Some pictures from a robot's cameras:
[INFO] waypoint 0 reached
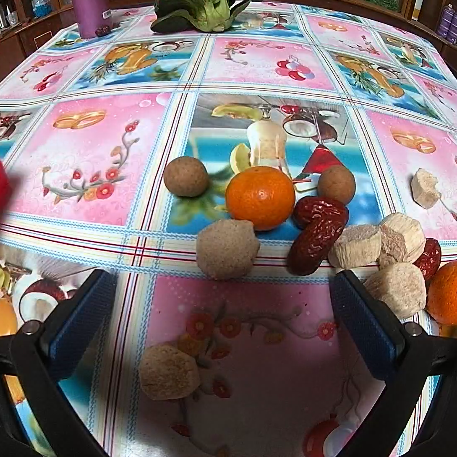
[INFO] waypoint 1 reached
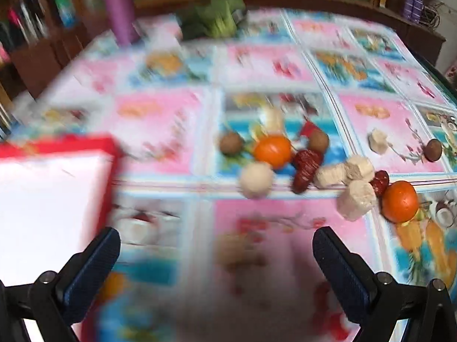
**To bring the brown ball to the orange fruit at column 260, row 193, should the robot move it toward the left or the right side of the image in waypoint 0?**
Right.

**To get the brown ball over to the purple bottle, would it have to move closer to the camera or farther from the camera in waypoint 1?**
Farther.

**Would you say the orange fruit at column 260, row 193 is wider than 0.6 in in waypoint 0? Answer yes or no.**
Yes.

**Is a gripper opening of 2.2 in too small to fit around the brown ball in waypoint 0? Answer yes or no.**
No.

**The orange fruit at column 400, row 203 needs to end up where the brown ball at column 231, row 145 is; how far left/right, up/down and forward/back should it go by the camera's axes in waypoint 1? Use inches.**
4.9 in left / 1.8 in up / 2.6 in forward.

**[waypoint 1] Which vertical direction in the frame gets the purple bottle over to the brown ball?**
Down.

